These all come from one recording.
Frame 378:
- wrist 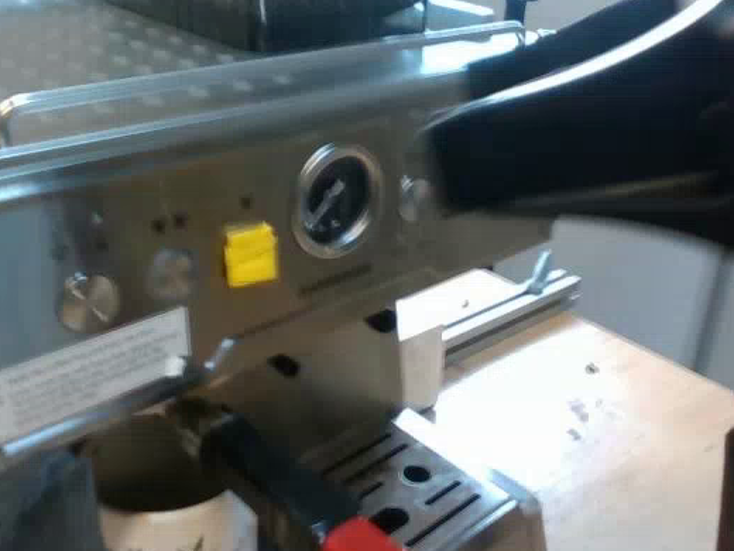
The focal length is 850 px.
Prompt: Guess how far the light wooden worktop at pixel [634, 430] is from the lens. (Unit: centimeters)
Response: The scene depth at the light wooden worktop at pixel [634, 430] is 68.1 cm.

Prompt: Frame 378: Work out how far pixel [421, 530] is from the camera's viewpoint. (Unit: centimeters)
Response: Along the camera's viewing axis, pixel [421, 530] is 48.3 cm out.

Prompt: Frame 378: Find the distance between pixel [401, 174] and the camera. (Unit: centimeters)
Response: The depth of pixel [401, 174] is 35.1 cm.

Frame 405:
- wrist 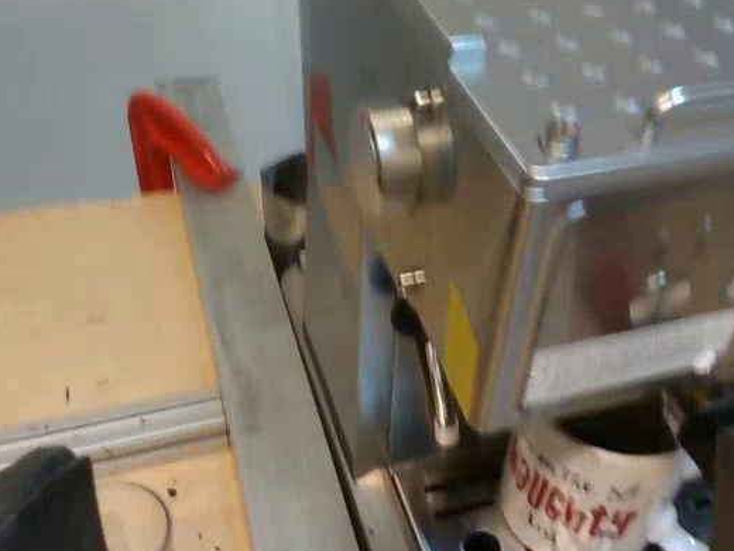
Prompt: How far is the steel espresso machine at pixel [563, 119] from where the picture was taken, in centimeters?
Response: The distance between the lens and the steel espresso machine at pixel [563, 119] is 20.5 cm.

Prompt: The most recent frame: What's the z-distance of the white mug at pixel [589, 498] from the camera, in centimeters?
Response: The estimated depth of the white mug at pixel [589, 498] from the camera is 36.8 cm.

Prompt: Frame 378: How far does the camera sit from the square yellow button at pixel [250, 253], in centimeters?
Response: The range from the camera to the square yellow button at pixel [250, 253] is 30.4 cm.

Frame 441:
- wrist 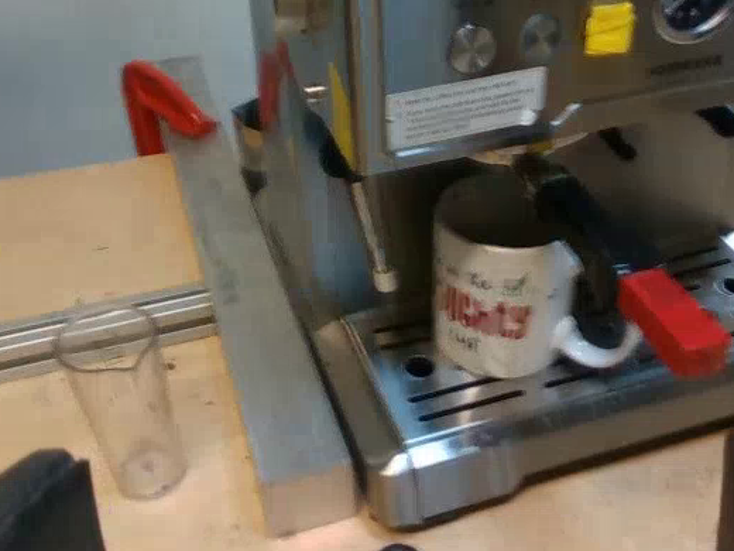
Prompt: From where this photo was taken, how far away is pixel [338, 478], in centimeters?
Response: Seen from the camera, pixel [338, 478] lies at a depth of 46.3 cm.

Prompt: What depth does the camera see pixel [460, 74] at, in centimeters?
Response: The photo places pixel [460, 74] at a depth of 34.5 cm.

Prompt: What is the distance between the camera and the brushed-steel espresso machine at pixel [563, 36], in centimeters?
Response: Seen from the camera, the brushed-steel espresso machine at pixel [563, 36] lies at a depth of 35.0 cm.

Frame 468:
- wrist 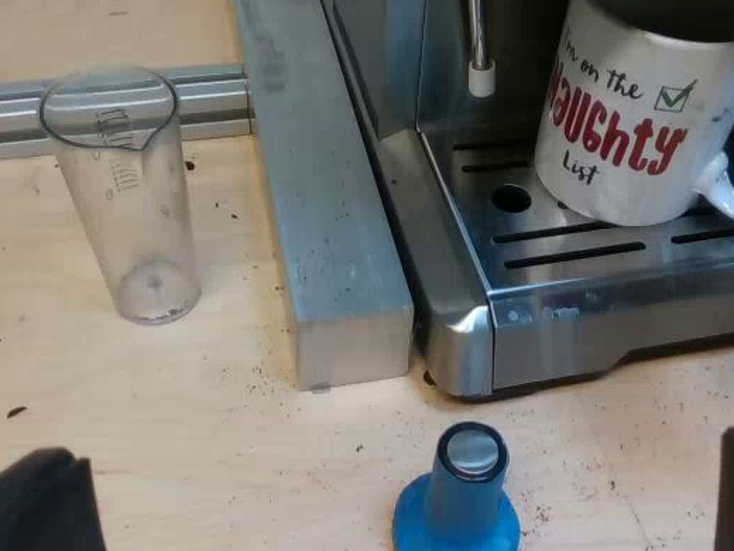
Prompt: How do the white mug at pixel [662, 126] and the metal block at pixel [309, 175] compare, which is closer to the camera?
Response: Between the white mug at pixel [662, 126] and the metal block at pixel [309, 175], the one closer to the camera is the white mug.

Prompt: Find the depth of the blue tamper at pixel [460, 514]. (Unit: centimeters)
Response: The distance between the camera and the blue tamper at pixel [460, 514] comes out to 30.1 cm.

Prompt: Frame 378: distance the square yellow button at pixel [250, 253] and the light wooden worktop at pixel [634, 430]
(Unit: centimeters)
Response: The distance separating the square yellow button at pixel [250, 253] and the light wooden worktop at pixel [634, 430] is roughly 47.5 cm.

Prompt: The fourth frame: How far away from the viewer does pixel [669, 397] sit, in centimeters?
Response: Looking through the camera, pixel [669, 397] is about 38.8 cm away.

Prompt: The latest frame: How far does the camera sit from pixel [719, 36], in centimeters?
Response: Pixel [719, 36] appears at a camera distance of 33.7 cm.

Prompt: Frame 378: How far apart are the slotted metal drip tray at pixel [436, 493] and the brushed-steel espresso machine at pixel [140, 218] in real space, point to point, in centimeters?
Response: The 3D distance between the slotted metal drip tray at pixel [436, 493] and the brushed-steel espresso machine at pixel [140, 218] comes to 30.6 cm.

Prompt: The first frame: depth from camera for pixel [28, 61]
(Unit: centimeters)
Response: Looking through the camera, pixel [28, 61] is about 32.5 cm away.

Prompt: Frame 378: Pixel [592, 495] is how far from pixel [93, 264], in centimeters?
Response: Going straight from pixel [93, 264] to pixel [592, 495] covers 45.1 cm.

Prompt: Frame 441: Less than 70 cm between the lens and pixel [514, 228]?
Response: yes

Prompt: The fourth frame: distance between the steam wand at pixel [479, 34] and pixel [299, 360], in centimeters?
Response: The distance from the steam wand at pixel [479, 34] to pixel [299, 360] is 16.5 cm.

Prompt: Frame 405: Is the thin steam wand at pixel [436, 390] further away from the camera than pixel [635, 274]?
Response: yes

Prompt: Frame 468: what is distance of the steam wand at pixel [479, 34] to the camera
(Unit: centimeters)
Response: The estimated depth of the steam wand at pixel [479, 34] from the camera is 38.6 cm.

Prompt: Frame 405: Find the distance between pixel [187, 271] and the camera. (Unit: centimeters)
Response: Looking through the camera, pixel [187, 271] is about 63.5 cm away.

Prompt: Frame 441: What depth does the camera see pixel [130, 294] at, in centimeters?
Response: The distance between the camera and pixel [130, 294] comes out to 65.3 cm.

